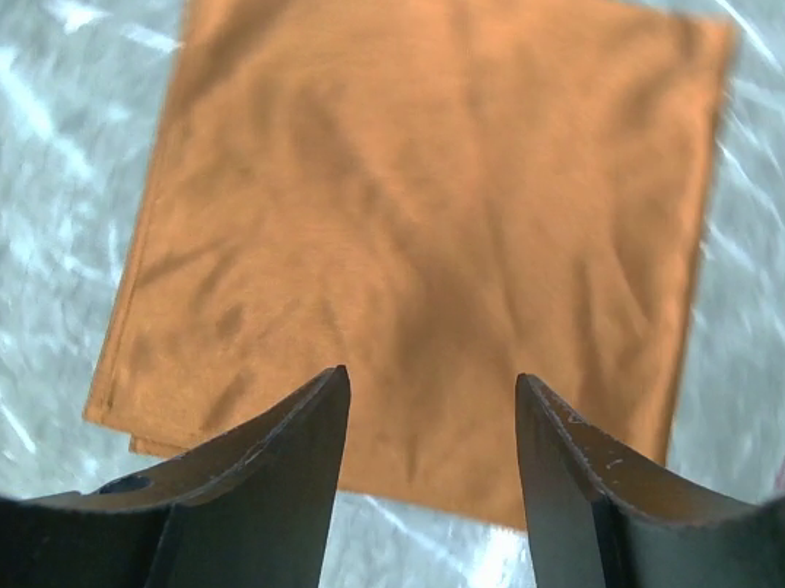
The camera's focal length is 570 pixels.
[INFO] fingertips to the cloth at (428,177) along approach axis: 13.2 centimetres
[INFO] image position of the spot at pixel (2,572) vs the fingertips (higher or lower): lower
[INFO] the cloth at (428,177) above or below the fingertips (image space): above
